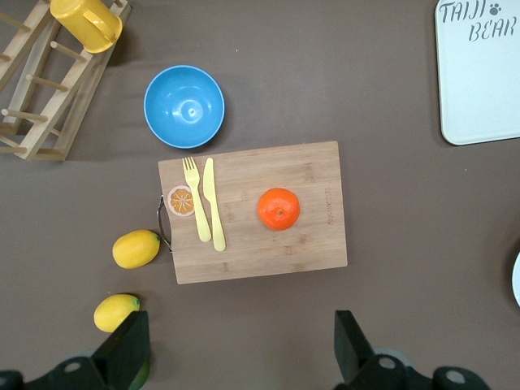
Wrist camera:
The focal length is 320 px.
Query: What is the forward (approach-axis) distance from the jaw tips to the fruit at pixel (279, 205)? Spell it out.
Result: fourteen inches
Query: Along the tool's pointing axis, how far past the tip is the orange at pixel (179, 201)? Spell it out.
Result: seventeen inches
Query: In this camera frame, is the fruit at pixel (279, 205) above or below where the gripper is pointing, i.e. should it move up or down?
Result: up
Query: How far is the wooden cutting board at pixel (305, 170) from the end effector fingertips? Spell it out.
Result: seventeen inches
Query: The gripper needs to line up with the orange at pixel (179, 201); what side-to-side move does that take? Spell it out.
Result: left by six inches
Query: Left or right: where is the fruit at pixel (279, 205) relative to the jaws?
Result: right
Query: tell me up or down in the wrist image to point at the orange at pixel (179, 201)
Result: up
